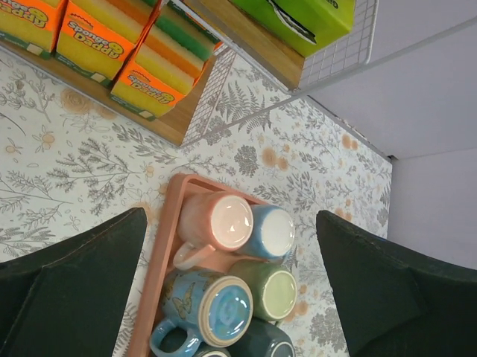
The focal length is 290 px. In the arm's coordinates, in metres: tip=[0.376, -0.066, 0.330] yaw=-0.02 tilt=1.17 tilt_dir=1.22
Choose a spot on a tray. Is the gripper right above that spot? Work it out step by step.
Tray: pixel (182, 185)
Going straight down, the gripper lands at: (89, 226)
Gap right in the picture ≈ 0.116 m
Gap up in the picture ≈ 0.062 m
Picture right, in the arm's axes = (cos(yaw), sin(yaw)) = (cos(-0.02), sin(-0.02)) = (1.000, -0.020)
Picture up, in the arm's axes = (-sin(yaw), cos(yaw)) = (0.020, 1.000)
Move = gap right × picture right + gap up × picture up = 0.116 × (1.000, -0.020) + 0.062 × (0.020, 1.000) = (0.117, 0.060) m
New position = tip + move = (0.376, -0.066) + (0.117, 0.060) = (0.493, -0.006) m
Length of the move = √(0.117² + 0.060²) = 0.131 m
Lined up (within 0.02 m)? 0.131 ≥ 0.02, so no
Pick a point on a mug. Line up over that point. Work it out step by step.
Mug: pixel (216, 221)
Going straight down, the gripper lands at: (89, 226)
Gap right in the picture ≈ 0.131 m
Gap up in the picture ≈ 0.008 m
Picture right, in the arm's axes = (cos(yaw), sin(yaw)) = (cos(-0.02), sin(-0.02)) = (1.000, -0.020)
Picture up, in the arm's axes = (-sin(yaw), cos(yaw)) = (0.020, 1.000)
Move = gap right × picture right + gap up × picture up = 0.131 × (1.000, -0.020) + 0.008 × (0.020, 1.000) = (0.131, 0.005) m
New position = tip + move = (0.376, -0.066) + (0.131, 0.005) = (0.507, -0.061) m
Length of the move = √(0.131² + 0.005²) = 0.131 m
Already lined up (within 0.02 m)? 0.131 ≥ 0.02, so no
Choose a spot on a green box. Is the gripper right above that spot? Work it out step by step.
Green box: pixel (308, 25)
Going straight down, the gripper lands at: (89, 226)
Gap right in the picture ≈ 0.095 m
Gap up in the picture ≈ 0.167 m
Picture right, in the arm's axes = (cos(yaw), sin(yaw)) = (cos(-0.02), sin(-0.02)) = (1.000, -0.020)
Picture up, in the arm's axes = (-sin(yaw), cos(yaw)) = (0.020, 1.000)
Move = gap right × picture right + gap up × picture up = 0.095 × (1.000, -0.020) + 0.167 × (0.020, 1.000) = (0.098, 0.165) m
New position = tip + move = (0.376, -0.066) + (0.098, 0.165) = (0.474, 0.099) m
Length of the move = √(0.098² + 0.165²) = 0.192 m
Lined up (within 0.02 m)? 0.192 ≥ 0.02, so no
